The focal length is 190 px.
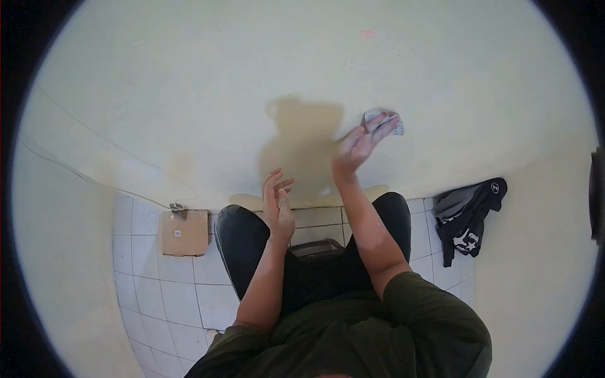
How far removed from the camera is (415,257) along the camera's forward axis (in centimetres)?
108.6

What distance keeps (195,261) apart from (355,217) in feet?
3.15

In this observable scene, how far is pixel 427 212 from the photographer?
3.531ft

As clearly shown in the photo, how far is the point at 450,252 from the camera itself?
97.8 centimetres

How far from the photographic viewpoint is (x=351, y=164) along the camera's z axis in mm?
379

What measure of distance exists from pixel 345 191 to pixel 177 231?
37.58 inches

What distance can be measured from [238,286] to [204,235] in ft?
1.89

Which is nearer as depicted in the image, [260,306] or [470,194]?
[260,306]

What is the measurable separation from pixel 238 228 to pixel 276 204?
0.21 m

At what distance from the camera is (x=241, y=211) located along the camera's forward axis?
1.895ft

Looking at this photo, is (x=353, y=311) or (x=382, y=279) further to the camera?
(x=382, y=279)

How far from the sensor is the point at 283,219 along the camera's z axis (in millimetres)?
396

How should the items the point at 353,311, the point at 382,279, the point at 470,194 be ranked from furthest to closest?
the point at 470,194, the point at 382,279, the point at 353,311

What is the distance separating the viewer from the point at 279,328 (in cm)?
33.4

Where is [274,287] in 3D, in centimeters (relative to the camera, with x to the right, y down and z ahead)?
(-7.4, 20.2, 38.5)

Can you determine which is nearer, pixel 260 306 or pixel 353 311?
pixel 353 311

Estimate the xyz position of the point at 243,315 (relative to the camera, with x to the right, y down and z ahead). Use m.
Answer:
(-0.149, 0.279, 0.366)

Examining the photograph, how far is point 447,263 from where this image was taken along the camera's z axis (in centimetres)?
98.7

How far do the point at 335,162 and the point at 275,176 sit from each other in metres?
0.13

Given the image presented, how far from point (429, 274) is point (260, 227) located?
1.13m

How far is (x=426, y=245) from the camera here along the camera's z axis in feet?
3.46

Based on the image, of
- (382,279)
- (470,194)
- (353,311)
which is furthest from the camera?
(470,194)

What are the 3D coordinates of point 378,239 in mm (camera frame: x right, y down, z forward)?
(150, 94, 386)
